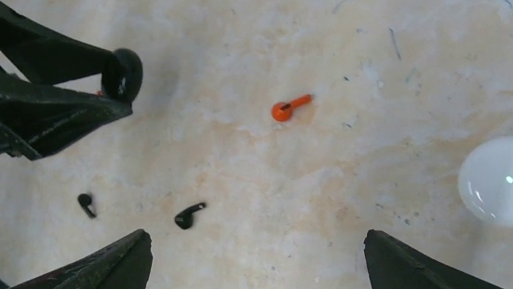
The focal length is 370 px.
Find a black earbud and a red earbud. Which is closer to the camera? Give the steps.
Black earbud: at (189, 215), depth ~ 32.5 cm
Red earbud: at (290, 107), depth ~ 27.1 cm
Compare the depths: 27.1 < 32.5
Closer: red earbud
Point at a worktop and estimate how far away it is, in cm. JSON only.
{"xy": [279, 17], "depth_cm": 29.7}
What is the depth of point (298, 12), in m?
0.288
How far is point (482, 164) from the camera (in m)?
0.197
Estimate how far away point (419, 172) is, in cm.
23.0
